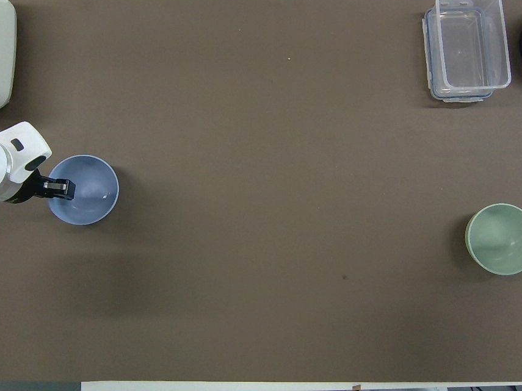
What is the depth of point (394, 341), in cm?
81.7
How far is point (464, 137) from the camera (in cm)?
87.0
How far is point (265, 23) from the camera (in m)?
0.90
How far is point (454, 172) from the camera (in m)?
0.86
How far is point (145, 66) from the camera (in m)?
0.89
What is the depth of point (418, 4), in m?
0.89
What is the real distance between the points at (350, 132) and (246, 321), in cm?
43.6
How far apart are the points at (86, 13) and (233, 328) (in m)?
0.72
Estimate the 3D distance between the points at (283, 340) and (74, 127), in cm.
60.6
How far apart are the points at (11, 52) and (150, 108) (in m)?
0.30
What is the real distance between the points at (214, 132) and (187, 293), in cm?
33.1
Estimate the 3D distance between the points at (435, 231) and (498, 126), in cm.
26.0
